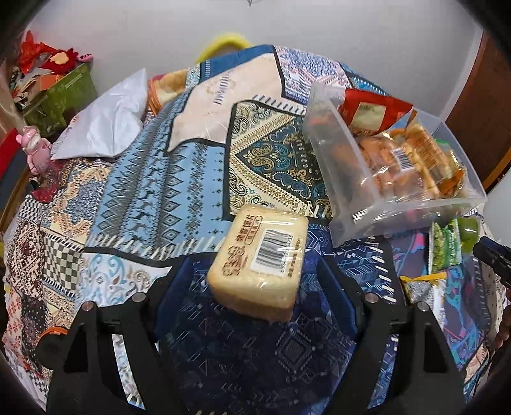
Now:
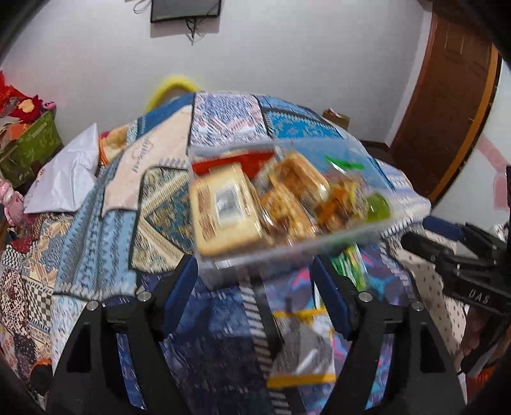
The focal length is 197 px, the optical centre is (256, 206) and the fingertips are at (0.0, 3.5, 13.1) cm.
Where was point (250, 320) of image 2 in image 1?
[382, 282]
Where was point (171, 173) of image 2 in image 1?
[267, 111]
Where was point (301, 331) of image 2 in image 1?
[434, 294]
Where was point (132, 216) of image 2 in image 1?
[220, 151]
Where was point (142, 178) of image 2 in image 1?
[232, 110]
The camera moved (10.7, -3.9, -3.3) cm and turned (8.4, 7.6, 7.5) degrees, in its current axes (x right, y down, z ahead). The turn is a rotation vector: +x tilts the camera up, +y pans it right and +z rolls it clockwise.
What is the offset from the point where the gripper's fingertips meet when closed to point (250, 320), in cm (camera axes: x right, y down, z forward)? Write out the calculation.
In image 1: (382, 282)
Lens distortion: too large to triangulate
Estimated depth ≈ 17.1 cm
Right of the camera ≈ -0.6 cm
Down from the camera ≈ 11.3 cm
From the fingertips = (right, down, depth) - fingertips = (-0.6, 11.3, 17.1) - (0.0, 3.5, 13.1) = (-0.6, 7.8, 4.0) cm
Is that point where the fingertips would close? no
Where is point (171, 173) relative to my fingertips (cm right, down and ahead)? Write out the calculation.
In image 1: (267, 111)
Lens distortion: too large to triangulate
Estimated depth ≈ 30.6 cm
Right of the camera ≈ -14.1 cm
Down from the camera ≈ -5.6 cm
From the fingertips = (right, down, depth) - fingertips = (-14.1, -5.6, 30.6) - (0.0, 3.5, 13.1) = (-14.1, -9.1, 17.5) cm
Is that point where the fingertips would close? no
